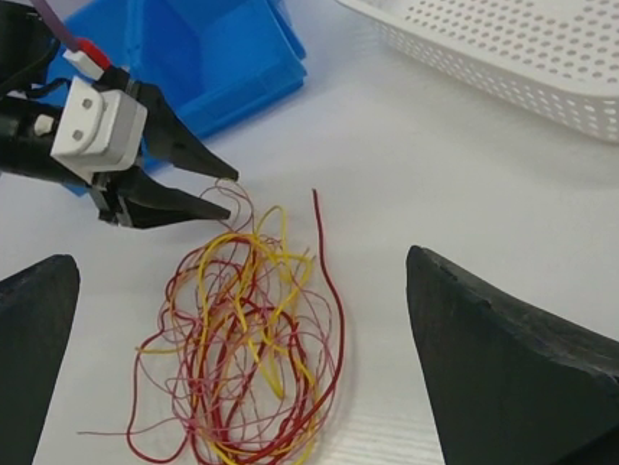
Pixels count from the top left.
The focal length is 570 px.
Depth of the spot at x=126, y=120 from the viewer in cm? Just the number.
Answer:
32.5
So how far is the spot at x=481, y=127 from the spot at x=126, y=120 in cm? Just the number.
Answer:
28.1
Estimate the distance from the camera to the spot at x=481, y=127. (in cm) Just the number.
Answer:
46.2
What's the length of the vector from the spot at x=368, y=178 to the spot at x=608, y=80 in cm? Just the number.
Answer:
19.1
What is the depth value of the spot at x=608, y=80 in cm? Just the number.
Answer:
42.5
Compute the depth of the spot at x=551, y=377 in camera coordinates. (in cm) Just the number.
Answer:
8.0
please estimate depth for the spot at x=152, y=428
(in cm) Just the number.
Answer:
46.1
